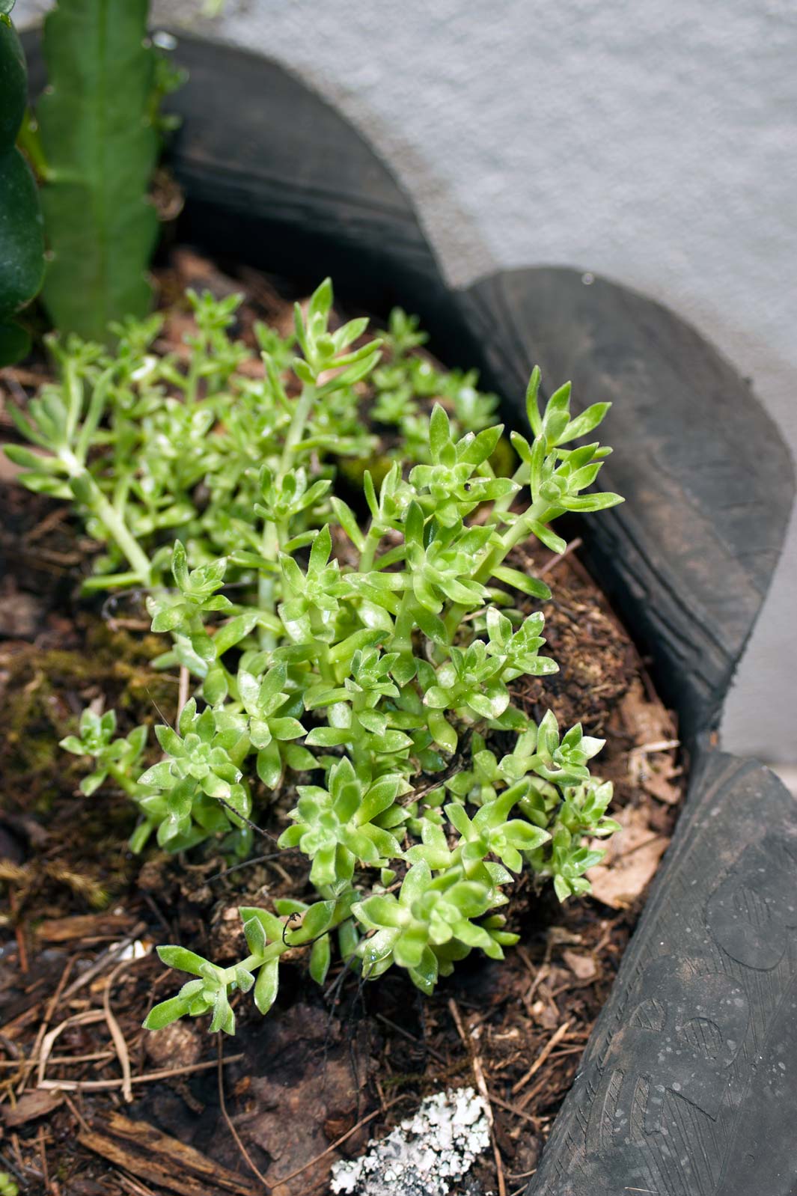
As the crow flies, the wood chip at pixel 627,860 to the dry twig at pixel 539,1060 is 69 millimeters.
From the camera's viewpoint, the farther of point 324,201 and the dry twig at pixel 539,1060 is point 324,201.
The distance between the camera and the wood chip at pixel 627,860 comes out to 391 millimeters.
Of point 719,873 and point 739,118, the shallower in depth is point 719,873.
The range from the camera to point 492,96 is 507 millimeters.
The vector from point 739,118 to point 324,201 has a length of 163 millimeters.
